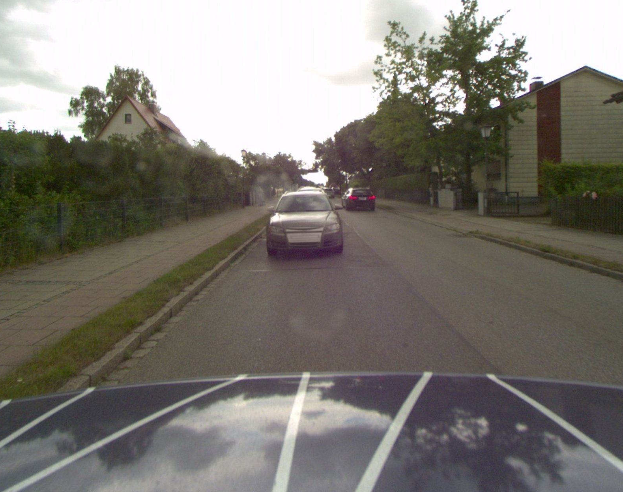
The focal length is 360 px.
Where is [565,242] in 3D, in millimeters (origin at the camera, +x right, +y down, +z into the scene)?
(6612, -143, 9533)

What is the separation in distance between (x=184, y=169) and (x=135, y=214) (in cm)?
620

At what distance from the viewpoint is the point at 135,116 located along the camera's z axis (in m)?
29.7

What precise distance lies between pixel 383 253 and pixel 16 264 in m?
7.32

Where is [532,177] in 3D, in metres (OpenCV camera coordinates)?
(14.09, -4.41, 22.72)

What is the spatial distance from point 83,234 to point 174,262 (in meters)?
2.68

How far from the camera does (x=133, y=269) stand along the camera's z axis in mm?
7087

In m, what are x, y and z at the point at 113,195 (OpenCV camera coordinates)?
(-5.30, -1.37, 9.42)

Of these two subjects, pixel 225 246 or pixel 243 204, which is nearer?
pixel 225 246

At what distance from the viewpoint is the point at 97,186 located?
9597 mm

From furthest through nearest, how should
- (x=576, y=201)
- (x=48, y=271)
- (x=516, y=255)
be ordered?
(x=576, y=201) → (x=516, y=255) → (x=48, y=271)

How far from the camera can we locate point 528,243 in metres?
9.48

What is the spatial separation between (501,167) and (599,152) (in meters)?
5.61

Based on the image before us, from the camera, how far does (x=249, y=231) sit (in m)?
12.4

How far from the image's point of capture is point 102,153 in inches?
390

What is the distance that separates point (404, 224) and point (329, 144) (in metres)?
41.1

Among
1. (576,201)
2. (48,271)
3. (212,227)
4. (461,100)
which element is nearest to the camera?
(48,271)

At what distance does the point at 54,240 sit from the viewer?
7266 millimetres

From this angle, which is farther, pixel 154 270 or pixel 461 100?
pixel 461 100

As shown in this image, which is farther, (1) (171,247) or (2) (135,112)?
(2) (135,112)

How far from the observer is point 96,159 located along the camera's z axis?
980 centimetres

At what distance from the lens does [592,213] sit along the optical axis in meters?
10.3

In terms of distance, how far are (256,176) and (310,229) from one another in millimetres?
26615
